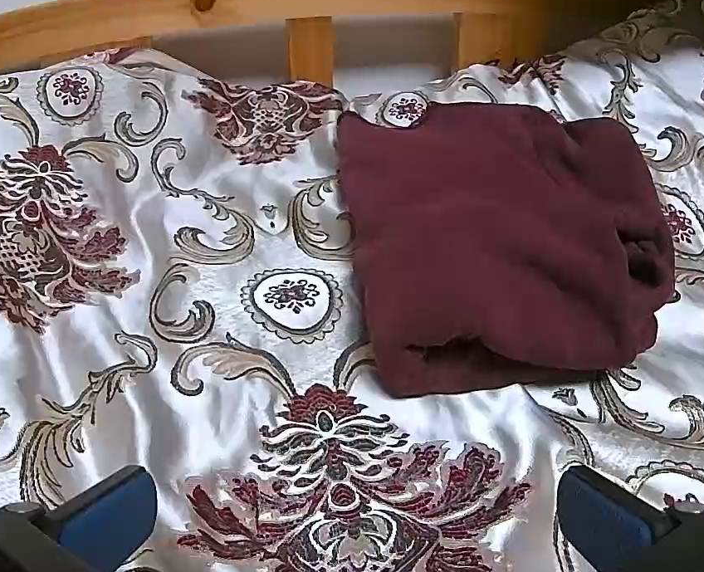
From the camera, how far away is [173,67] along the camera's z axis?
0.592 meters

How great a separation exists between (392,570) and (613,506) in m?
0.162

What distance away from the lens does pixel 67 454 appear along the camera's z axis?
294 mm

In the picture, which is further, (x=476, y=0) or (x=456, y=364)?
(x=476, y=0)

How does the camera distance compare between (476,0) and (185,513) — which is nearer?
(185,513)

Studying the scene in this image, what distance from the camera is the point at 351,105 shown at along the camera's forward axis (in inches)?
24.79

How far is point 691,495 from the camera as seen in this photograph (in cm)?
26.9

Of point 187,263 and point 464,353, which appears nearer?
point 464,353

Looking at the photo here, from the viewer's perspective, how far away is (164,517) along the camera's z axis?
0.259m

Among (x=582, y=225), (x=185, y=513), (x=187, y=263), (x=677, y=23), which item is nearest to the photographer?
(x=185, y=513)

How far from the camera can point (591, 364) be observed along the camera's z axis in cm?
33.7

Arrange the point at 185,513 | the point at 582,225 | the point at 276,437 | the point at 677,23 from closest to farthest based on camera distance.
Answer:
the point at 185,513 < the point at 276,437 < the point at 582,225 < the point at 677,23

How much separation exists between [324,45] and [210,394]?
1.418 feet

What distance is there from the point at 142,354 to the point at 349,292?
0.459 feet

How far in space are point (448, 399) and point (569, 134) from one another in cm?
24.6

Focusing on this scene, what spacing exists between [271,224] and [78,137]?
0.196m

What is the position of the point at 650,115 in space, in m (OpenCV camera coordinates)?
(0.287, -0.168, 0.534)

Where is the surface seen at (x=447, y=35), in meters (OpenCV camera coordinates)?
(0.108, -0.291, 0.670)

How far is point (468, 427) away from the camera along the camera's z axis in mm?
321

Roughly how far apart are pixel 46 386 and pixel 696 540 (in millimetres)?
338

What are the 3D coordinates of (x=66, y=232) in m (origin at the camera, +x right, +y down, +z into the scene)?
(-0.216, -0.042, 0.434)

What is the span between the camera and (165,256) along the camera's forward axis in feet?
1.445

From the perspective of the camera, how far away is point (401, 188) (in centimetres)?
46.5
